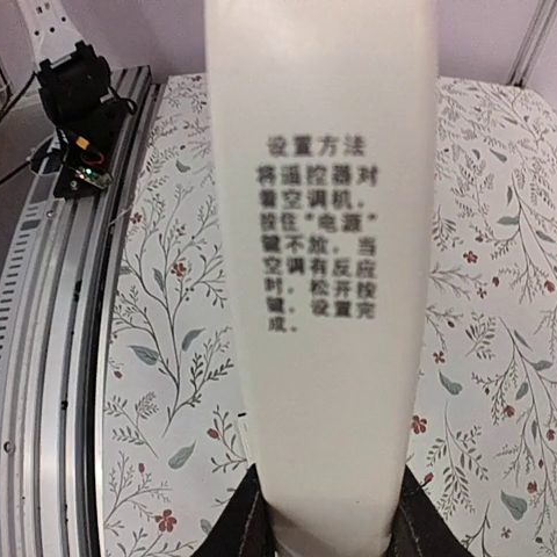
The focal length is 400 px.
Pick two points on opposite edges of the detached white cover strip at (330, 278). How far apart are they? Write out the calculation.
True size ≈ 2.7 cm
Opposite edges: (229, 278), (425, 278)
Apparent size = 425 - 229 = 196 px
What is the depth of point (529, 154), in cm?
53.9
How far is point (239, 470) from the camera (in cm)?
28.9
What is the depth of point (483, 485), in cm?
29.3
